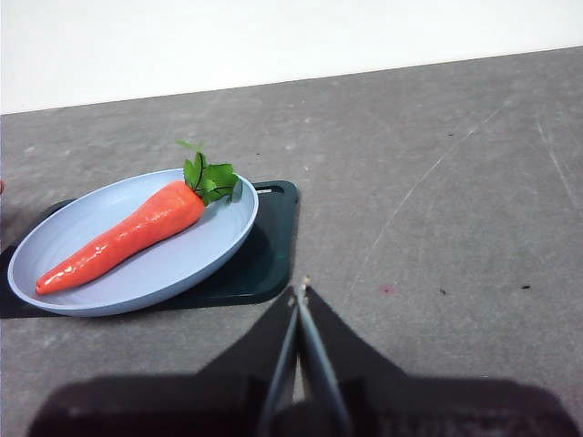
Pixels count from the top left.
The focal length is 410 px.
### What's the depth of point 156,257 in this frame? Tell me briefly.
0.337 metres from the camera.

### What's the depth of point 369,392 in this frame? Tell me briefly.
0.055 metres from the camera.

### What's the depth of the black tray near 272,246 in this frame? Tell me briefly.
0.334 metres from the camera.

### What's the depth of the red-orange carrot near 123,237 in this frame? Tell me briefly.
0.323 metres from the camera.

### What's the depth of point 64,58 in this frame? Tell me briefly.
0.730 metres from the camera.

### What's the depth of point 278,122 in this frame? Tell me briefly.
0.573 metres from the camera.

### i need the depth for point 209,151
Tell me briefly.
Looks like 0.522 metres.

### Estimate the camera's range to point 441,338. Tell me briefly.
Maybe 0.247 metres.

